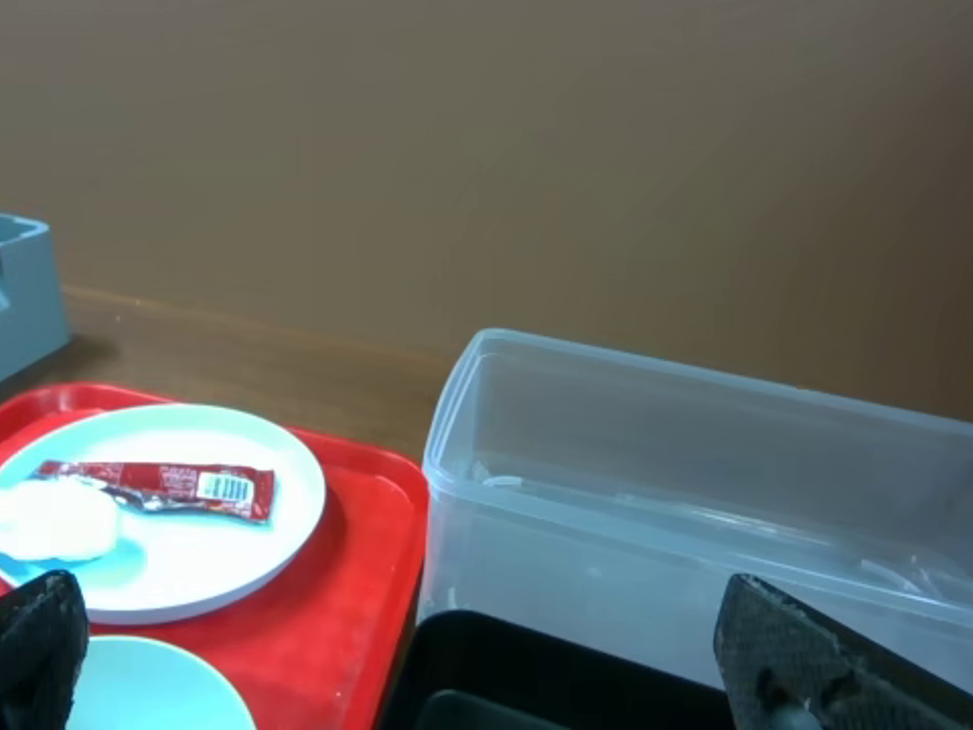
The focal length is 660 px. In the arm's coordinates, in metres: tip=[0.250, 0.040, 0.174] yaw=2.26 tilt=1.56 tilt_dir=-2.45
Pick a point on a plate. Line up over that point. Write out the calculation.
Plate: at (189, 560)
Where the gripper would land: below the image
Error right in the image ≈ -0.092 m
Error up in the image ≈ 0.195 m
Image right, in the arm's axes = (cos(yaw), sin(yaw)) = (cos(2.26), sin(2.26)) = (-0.636, 0.772)
Image up, in the arm's axes = (-sin(yaw), cos(yaw)) = (-0.772, -0.636)
Move = error right × image right + error up × image up = -0.092 × (-0.636, 0.772) + 0.195 × (-0.772, -0.636) = (-0.092, -0.195) m
Goal = tip + move = (0.250, 0.040) + (-0.092, -0.195) = (0.158, -0.155) m
Length of the move = √((-0.092)² + (-0.195)²) = 0.216 m
Lined up before the move (within 0.02 m)? 0.216 ≥ 0.02, so no
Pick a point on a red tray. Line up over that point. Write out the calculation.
Red tray: at (301, 641)
Where the gripper would land: below the image
Error right in the image ≈ -0.027 m
Error up in the image ≈ 0.154 m
Image right, in the arm's axes = (cos(yaw), sin(yaw)) = (cos(2.26), sin(2.26)) = (-0.636, 0.772)
Image up, in the arm's axes = (-sin(yaw), cos(yaw)) = (-0.772, -0.636)
Move = error right × image right + error up × image up = -0.027 × (-0.636, 0.772) + 0.154 × (-0.772, -0.636) = (-0.102, -0.119) m
Goal = tip + move = (0.250, 0.040) + (-0.102, -0.119) = (0.148, -0.079) m
Length of the move = √((-0.102)² + (-0.119)²) = 0.157 m
Lined up before the move (within 0.02 m)? 0.157 ≥ 0.02, so no
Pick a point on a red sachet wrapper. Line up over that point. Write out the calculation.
Red sachet wrapper: at (157, 487)
Where the gripper would land: below the image
Error right in the image ≈ -0.124 m
Error up in the image ≈ 0.238 m
Image right, in the arm's axes = (cos(yaw), sin(yaw)) = (cos(2.26), sin(2.26)) = (-0.636, 0.772)
Image up, in the arm's axes = (-sin(yaw), cos(yaw)) = (-0.772, -0.636)
Move = error right × image right + error up × image up = -0.124 × (-0.636, 0.772) + 0.238 × (-0.772, -0.636) = (-0.105, -0.247) m
Goal = tip + move = (0.250, 0.040) + (-0.105, -0.247) = (0.145, -0.207) m
Length of the move = √((-0.105)² + (-0.247)²) = 0.268 m
Lined up before the move (within 0.02 m)? 0.268 ≥ 0.02, so no
